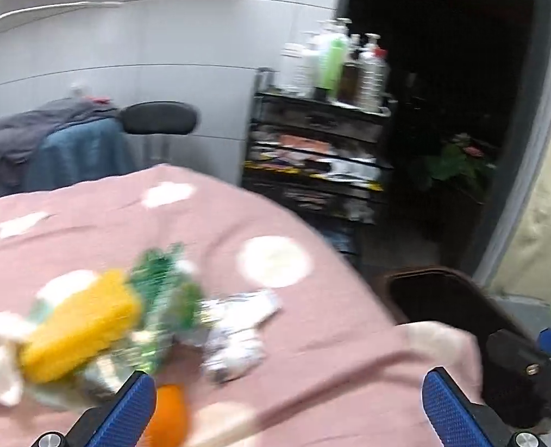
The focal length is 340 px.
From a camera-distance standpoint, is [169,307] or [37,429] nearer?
[37,429]

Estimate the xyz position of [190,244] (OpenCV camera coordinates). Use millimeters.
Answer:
(-83, 19, 318)

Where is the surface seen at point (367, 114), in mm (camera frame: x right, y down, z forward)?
(226, -282, 796)

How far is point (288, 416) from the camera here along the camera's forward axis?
0.574 ft

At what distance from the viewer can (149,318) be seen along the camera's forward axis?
0.206 m

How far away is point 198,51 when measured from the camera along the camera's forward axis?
46.37 inches

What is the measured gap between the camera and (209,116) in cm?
129.2

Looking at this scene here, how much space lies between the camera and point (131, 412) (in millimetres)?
82

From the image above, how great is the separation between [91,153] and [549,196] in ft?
6.537

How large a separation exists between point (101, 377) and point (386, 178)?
0.704 metres

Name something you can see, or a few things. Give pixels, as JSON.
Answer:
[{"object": "wire rack", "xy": [316, 158]}]

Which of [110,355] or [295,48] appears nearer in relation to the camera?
[110,355]

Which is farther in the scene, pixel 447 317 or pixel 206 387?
pixel 447 317

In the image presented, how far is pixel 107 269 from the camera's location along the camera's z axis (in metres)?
0.278

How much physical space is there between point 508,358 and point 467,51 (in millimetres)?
2505

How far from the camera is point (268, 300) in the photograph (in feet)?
0.871

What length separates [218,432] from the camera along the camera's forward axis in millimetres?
166

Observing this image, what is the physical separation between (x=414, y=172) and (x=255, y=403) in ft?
7.319
